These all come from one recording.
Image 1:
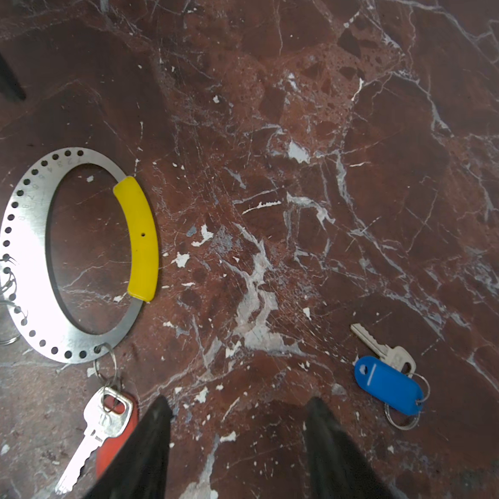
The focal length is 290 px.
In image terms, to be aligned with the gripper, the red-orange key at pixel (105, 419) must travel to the right.
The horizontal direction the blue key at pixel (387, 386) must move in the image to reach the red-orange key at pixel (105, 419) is left.
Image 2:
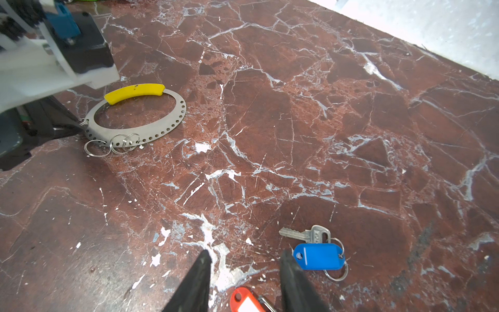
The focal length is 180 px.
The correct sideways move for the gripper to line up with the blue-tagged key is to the right.
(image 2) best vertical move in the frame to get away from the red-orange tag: up
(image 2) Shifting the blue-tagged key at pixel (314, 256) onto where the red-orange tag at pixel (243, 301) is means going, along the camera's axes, 2.8 in left, 1.3 in down and 0.5 in back.
